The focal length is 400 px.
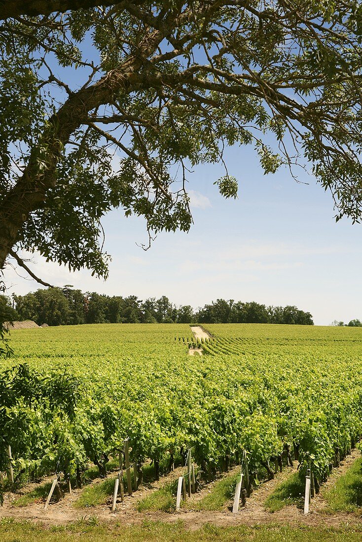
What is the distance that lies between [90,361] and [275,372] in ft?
51.2

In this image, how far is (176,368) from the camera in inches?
1034

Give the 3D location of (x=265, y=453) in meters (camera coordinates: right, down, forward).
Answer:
(2.25, 4.90, 10.73)

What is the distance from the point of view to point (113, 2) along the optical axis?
4.53m

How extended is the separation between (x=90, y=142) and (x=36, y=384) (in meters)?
4.37

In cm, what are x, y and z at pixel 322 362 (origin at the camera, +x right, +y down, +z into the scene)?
(1191, 771, 3375)

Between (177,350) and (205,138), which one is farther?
(177,350)

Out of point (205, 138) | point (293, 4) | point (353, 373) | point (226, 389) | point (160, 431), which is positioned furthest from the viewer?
point (353, 373)

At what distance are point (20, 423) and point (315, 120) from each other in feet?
22.1

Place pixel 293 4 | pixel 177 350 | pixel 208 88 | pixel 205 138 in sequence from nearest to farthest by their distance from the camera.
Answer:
pixel 293 4 → pixel 208 88 → pixel 205 138 → pixel 177 350

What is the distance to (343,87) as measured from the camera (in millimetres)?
6906

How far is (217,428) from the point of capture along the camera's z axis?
12.3 metres

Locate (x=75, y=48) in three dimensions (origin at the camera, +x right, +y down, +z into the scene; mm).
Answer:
(-2037, -4298, 7711)

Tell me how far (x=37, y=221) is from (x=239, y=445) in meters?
8.74

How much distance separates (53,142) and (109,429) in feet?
31.9

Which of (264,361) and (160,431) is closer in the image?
(160,431)

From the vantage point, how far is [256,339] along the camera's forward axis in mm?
69625

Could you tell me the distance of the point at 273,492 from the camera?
1032 cm

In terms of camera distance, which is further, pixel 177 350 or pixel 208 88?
pixel 177 350

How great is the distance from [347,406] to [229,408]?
4.62 m

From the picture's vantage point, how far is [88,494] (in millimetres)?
10250

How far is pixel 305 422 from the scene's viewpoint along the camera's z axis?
1113 centimetres

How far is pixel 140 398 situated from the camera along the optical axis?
1581cm
